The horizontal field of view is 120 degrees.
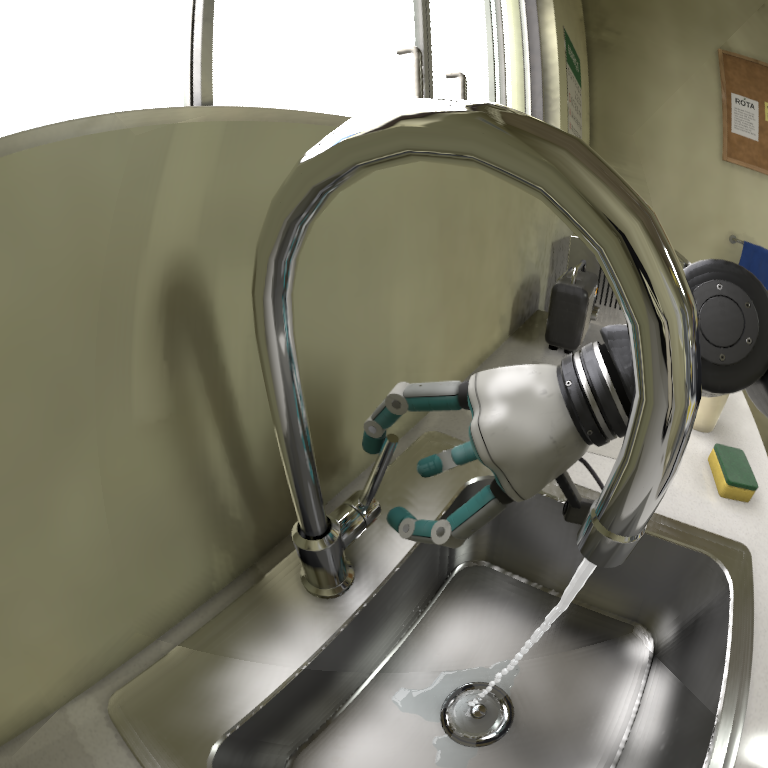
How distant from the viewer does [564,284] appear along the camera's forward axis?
692 millimetres

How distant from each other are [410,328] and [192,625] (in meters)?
0.416

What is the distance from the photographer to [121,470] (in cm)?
20.2

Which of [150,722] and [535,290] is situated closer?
[150,722]

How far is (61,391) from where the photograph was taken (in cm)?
15.8

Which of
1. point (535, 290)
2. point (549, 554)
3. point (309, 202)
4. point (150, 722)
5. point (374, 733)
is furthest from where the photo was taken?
point (535, 290)

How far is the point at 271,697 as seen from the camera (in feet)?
0.705

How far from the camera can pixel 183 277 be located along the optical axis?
0.682 feet

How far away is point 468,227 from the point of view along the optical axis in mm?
509

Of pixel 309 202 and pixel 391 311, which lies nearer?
pixel 309 202

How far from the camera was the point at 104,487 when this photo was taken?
192mm

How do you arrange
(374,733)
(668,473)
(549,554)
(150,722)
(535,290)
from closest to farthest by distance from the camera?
1. (668,473)
2. (150,722)
3. (374,733)
4. (549,554)
5. (535,290)

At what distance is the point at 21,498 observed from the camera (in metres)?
0.140

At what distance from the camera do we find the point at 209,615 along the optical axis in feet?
0.912

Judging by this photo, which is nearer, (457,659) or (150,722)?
(150,722)

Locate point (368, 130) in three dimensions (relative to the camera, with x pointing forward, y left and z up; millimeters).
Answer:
(102, 5, 84)

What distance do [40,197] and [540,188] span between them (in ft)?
0.755

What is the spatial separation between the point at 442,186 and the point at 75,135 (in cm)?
40.4

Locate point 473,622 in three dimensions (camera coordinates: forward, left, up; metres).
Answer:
(0.422, -0.123, -0.328)

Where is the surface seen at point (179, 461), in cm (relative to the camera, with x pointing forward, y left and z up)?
(24.2, 15.3, -5.8)

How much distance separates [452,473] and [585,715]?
383mm

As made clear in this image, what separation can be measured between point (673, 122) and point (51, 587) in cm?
226.8

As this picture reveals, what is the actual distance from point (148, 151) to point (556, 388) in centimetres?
27.8
